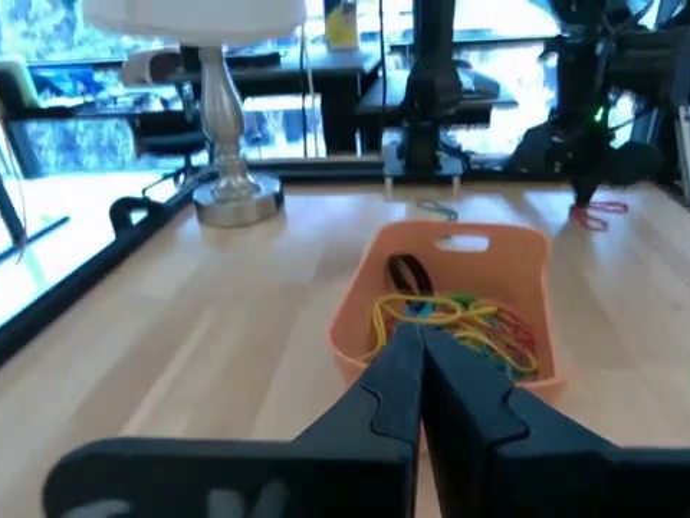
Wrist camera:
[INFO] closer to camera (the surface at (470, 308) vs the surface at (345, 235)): The surface at (470, 308)
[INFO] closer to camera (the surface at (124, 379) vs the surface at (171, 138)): The surface at (124, 379)
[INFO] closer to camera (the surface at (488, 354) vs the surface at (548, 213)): The surface at (488, 354)
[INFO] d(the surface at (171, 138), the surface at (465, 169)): 62 inches
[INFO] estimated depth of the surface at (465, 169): 29 inches
